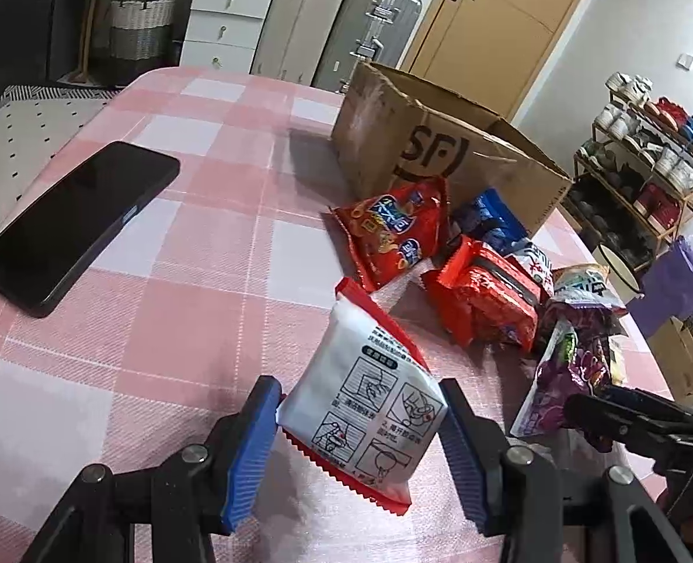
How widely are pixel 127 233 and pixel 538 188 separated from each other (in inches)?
13.58

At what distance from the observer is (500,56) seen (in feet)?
6.32

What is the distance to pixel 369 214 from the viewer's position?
0.26 m

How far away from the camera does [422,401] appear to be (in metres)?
0.10

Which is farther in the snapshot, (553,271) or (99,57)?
(99,57)

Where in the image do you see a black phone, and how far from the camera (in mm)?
(76, 225), 179 mm

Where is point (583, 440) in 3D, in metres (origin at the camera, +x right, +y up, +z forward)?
(0.183, -0.122, 0.213)

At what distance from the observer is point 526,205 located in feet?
1.03

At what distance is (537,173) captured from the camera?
0.939 ft

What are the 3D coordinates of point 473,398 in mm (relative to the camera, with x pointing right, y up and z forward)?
(80, -74, 210)

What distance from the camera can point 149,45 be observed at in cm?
122.3

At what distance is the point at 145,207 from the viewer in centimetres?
22.5

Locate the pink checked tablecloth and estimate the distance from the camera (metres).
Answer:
(146,289), 0.183 metres

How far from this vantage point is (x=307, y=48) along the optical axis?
1.39 metres

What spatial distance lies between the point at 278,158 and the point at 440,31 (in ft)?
7.04

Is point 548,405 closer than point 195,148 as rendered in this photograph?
Yes

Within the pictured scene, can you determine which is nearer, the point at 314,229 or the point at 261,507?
the point at 261,507

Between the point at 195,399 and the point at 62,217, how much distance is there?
0.15 meters

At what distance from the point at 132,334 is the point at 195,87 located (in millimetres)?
384
